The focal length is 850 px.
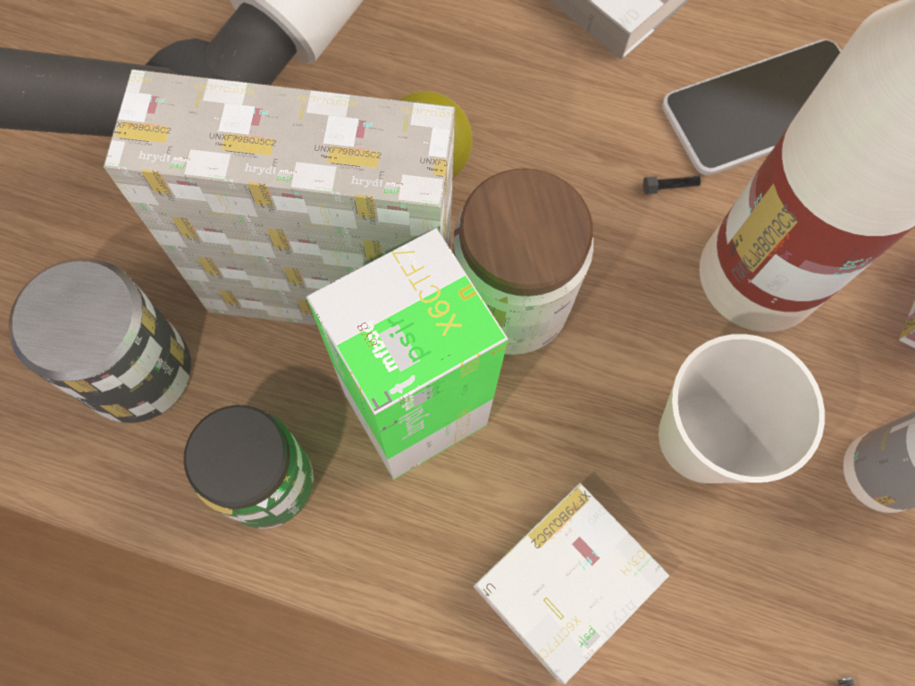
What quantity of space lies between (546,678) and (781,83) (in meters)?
0.47

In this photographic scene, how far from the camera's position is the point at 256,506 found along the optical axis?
476 mm

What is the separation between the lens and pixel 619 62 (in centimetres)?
66.8

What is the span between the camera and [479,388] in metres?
0.46

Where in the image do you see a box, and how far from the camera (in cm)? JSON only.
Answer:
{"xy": [277, 184], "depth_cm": 40.4}

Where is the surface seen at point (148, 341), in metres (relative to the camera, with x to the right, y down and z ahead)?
(-0.180, -0.001, 0.494)

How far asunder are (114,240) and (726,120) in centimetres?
46.1

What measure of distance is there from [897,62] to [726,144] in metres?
0.27

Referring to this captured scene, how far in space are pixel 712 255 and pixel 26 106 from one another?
43.9 cm

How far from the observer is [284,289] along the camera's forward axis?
1.749 feet

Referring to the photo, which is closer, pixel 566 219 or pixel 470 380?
pixel 470 380

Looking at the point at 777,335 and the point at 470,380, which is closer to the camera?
the point at 470,380

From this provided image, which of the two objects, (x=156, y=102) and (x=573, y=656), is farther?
(x=573, y=656)

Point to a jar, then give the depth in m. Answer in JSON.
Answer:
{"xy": [525, 252], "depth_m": 0.484}

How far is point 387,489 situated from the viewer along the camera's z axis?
55.8 cm

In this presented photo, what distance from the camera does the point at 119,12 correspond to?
2.205ft

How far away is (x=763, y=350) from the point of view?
1.679ft

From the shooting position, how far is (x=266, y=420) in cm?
47.4

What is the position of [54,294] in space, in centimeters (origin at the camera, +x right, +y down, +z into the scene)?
(-22.7, -2.7, 47.9)
